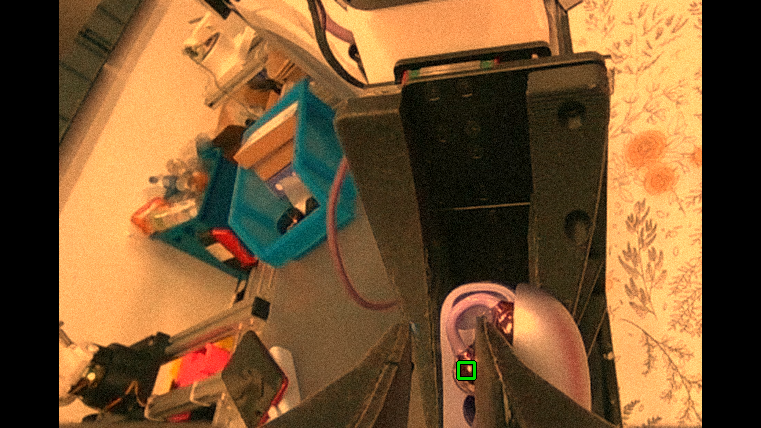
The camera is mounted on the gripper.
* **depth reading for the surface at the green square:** 16 centimeters
